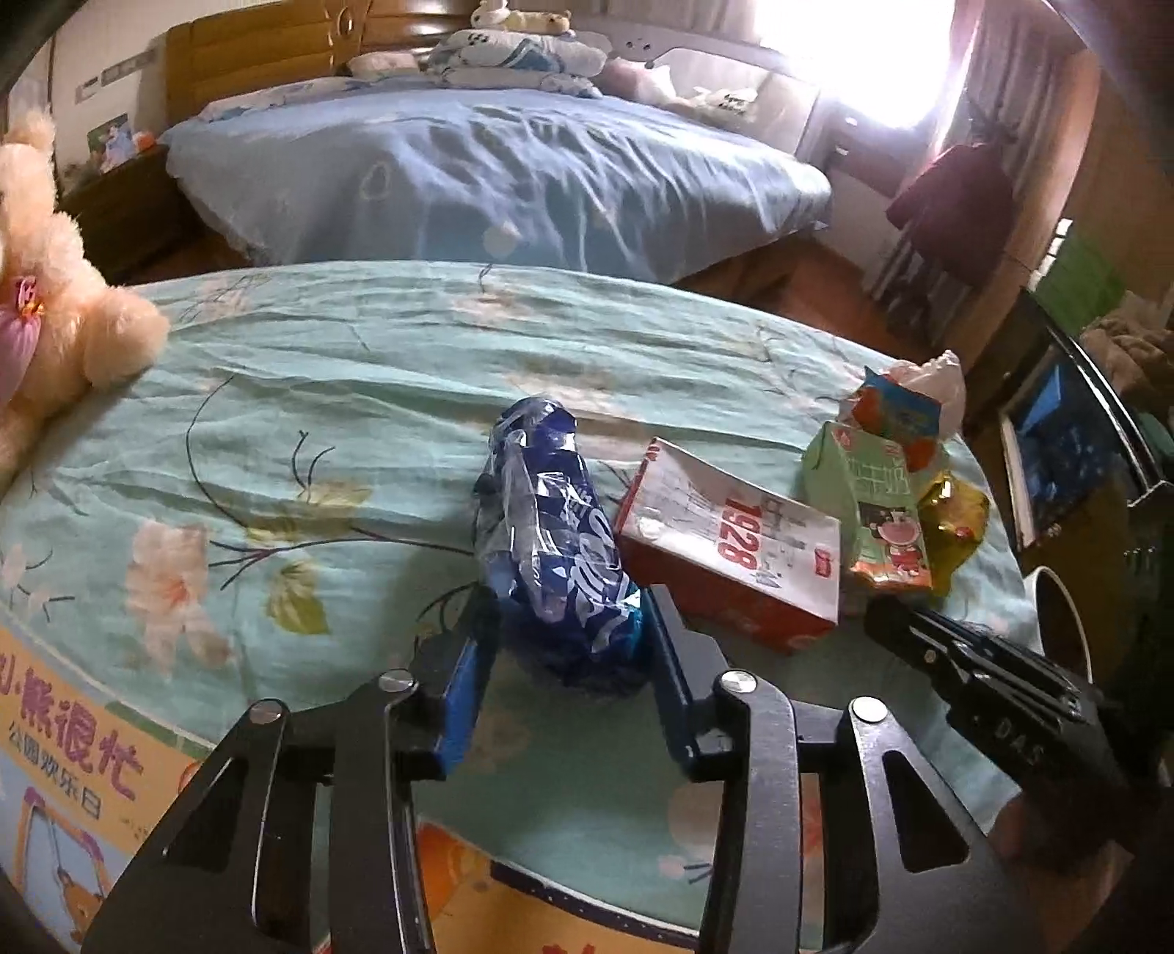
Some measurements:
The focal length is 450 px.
Q1. At what distance from the camera does the blue wrapper at pixel (544,541) appear?
A1. Around 11.0 cm

Q2. At what distance from the camera does the yellow wrapper at pixel (952,511) appear?
A2. Around 16.1 cm

Q3. From this photo, how wide is the blue wrapper at pixel (544,541)?
A3. Around 3.6 cm

